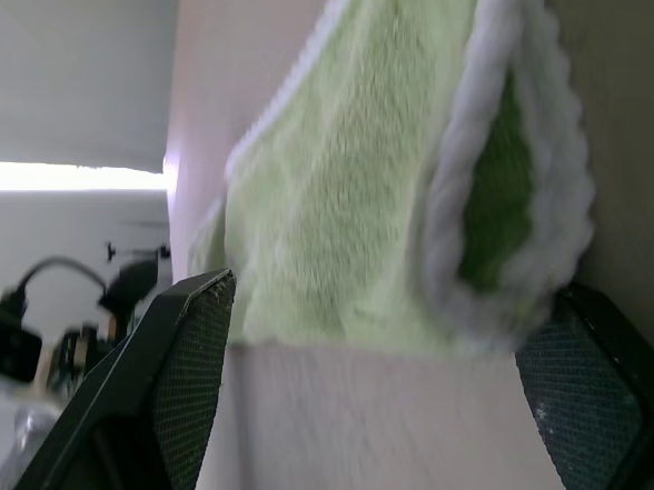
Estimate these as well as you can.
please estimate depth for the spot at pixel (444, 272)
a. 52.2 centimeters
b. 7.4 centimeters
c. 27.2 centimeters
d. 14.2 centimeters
b
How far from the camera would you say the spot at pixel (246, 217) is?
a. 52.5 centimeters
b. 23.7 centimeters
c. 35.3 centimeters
b
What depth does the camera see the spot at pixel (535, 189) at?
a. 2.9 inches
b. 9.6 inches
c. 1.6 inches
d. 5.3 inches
a
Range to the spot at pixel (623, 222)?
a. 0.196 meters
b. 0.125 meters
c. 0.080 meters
c
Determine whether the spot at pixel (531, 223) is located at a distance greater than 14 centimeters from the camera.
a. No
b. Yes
a
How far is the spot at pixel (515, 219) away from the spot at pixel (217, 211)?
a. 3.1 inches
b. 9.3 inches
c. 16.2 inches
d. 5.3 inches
b
